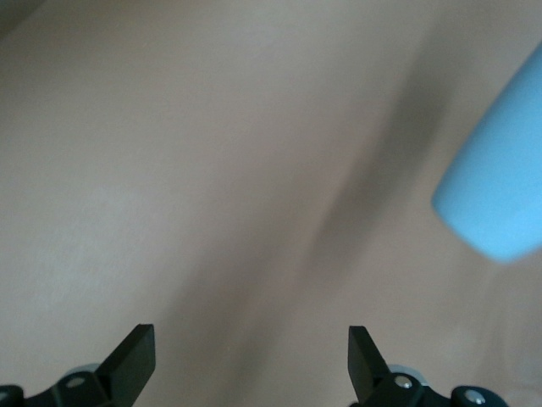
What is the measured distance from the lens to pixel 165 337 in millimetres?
406

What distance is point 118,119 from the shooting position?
0.424 metres

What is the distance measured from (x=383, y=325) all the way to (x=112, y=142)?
482 mm

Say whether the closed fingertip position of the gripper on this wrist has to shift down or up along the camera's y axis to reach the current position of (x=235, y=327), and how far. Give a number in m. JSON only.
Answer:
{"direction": "down", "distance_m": 0.099}

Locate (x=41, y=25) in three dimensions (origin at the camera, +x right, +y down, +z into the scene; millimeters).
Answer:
(-290, -227, 408)

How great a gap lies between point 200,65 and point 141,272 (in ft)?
0.992

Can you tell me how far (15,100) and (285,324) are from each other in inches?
17.44

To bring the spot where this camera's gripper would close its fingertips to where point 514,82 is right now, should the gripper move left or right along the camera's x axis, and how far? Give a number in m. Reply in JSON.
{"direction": "right", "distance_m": 0.188}

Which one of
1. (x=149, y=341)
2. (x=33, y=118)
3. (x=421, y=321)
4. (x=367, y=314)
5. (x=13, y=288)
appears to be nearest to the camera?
(x=149, y=341)

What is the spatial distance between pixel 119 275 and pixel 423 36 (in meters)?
0.712

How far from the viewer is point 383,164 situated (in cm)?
57.6

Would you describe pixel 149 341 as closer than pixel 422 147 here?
Yes

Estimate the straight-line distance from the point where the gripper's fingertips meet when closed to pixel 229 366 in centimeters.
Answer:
30.7

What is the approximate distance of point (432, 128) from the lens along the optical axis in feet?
2.088

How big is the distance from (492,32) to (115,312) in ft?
3.121

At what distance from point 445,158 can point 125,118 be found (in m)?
0.572

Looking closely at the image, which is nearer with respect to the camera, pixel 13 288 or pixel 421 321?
pixel 13 288

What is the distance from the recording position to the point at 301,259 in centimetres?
49.0

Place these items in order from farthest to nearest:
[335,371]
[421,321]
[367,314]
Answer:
[421,321] > [367,314] > [335,371]

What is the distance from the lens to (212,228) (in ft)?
1.472

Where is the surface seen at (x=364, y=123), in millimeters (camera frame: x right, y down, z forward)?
(160, -147, 575)

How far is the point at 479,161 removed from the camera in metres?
0.252

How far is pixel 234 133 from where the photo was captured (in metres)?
0.481

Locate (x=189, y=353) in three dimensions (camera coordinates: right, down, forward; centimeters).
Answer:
(-10.7, 18.5, 41.4)

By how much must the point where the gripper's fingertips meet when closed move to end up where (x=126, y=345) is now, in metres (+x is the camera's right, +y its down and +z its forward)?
(-0.048, -0.008, -0.036)

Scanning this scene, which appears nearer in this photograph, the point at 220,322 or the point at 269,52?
the point at 220,322

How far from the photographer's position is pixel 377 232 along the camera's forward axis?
0.549 metres
